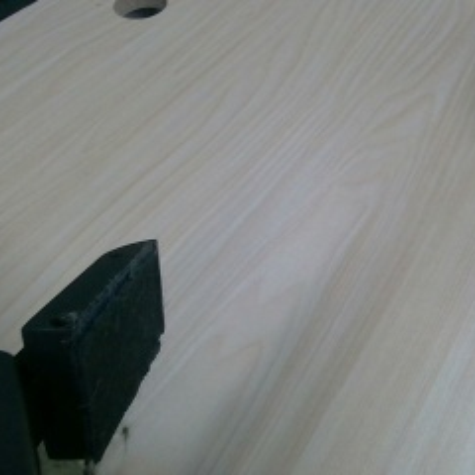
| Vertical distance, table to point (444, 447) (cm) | 0 |
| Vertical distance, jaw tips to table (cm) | 13 |
